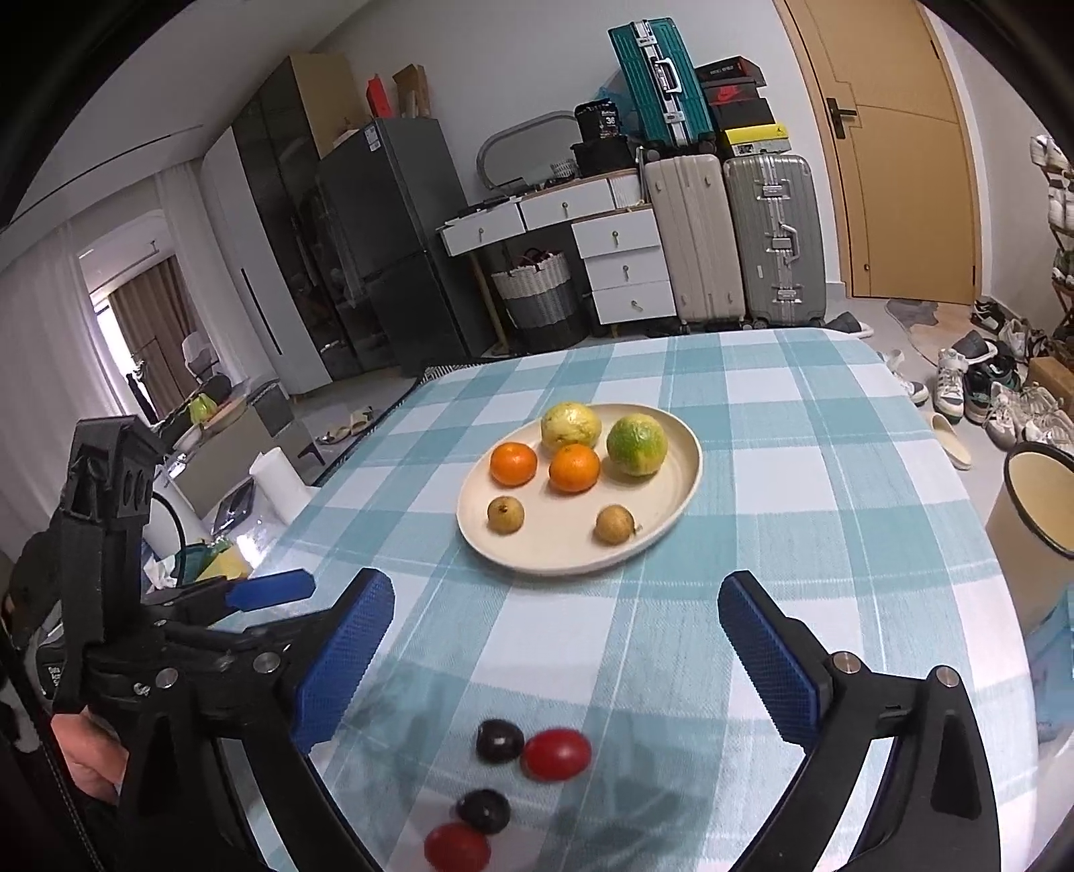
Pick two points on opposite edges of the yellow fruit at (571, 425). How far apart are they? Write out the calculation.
True span ~ 5.2 cm
Opposite edges: (541, 429), (600, 422)
Span in pixels = sqrt((600 - 541)**2 + (429 - 422)**2) = 59 px
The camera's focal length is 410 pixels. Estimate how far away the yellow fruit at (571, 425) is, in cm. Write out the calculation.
Distance = focal length * true span / span in pixels = 410 * 5.2 / 59 = 36.1 cm
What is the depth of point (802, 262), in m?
1.220
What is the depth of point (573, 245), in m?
1.767
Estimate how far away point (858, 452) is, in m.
0.272
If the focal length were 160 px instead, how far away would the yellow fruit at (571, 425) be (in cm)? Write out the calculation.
Distance = focal length * true span / span in pixels = 160 * 5.2 / 59 = 14.1 cm
